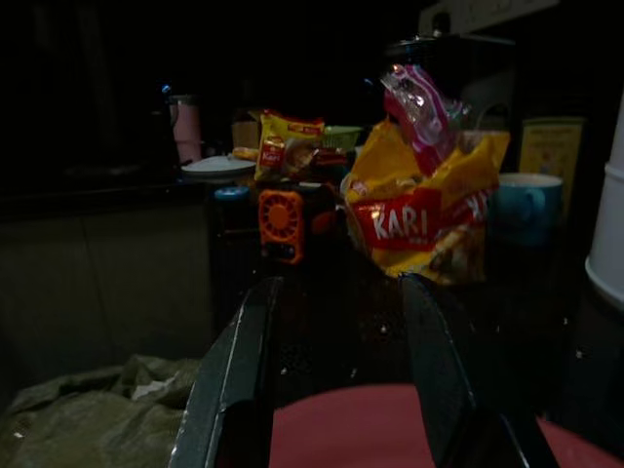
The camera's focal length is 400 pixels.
- Along the viewing direction, how far away is point [28, 393]? A rough figure will do. Reply in plain English.
- It's about 0.84 m away.
- How far back from the lens is the small orange fan at [281, 225]? A rough figure will do. Reply in plain English.
- Approximately 0.46 m.
- Point [252, 259] — depth? A rough figure will do. Reply in plain English.
- The depth is 0.49 m.
- What depth would a depth sensor at the camera report for point [220, 383]? A rough figure will do. Reply in plain English.
- Roughly 0.07 m from the viewpoint.
- Give me the depth of point [204, 168]. A rough figure will do. Reply in plain English.
- Around 1.11 m.
- Looking at this photo, is point [488, 165] farther from the camera than point [252, 321]? (Y/N)
- Y
